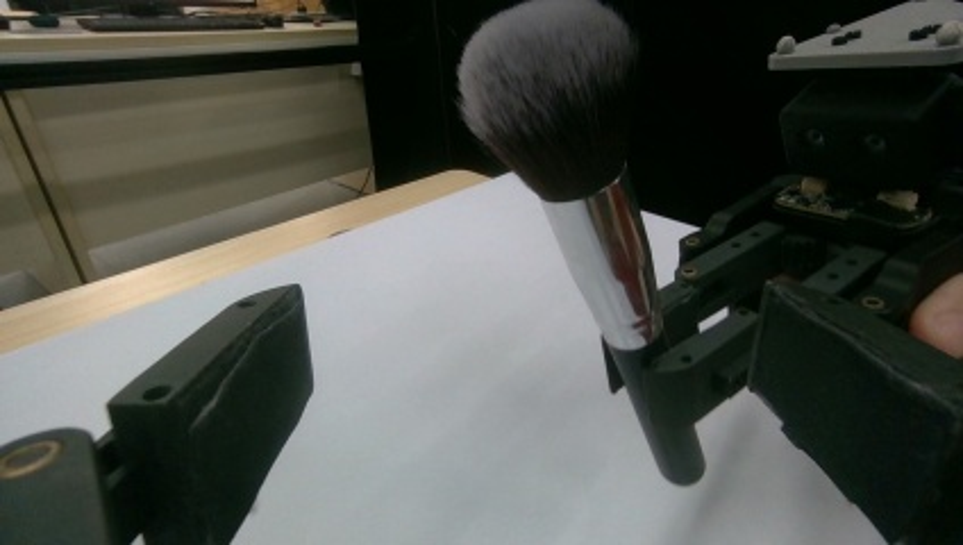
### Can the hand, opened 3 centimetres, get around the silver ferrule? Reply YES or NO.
YES

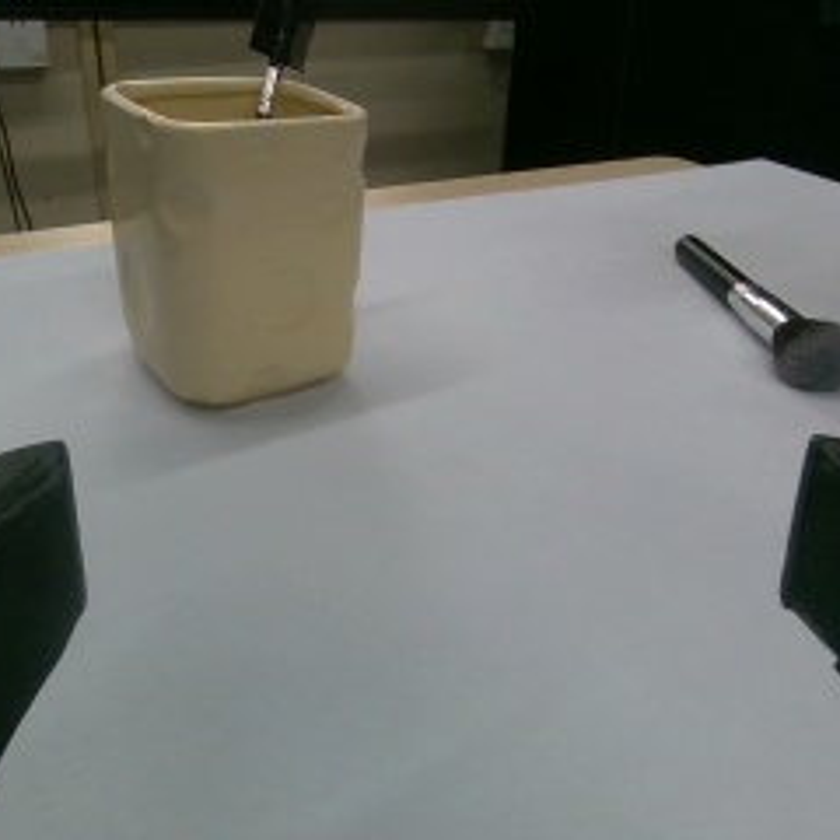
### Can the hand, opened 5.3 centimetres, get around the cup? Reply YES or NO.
NO

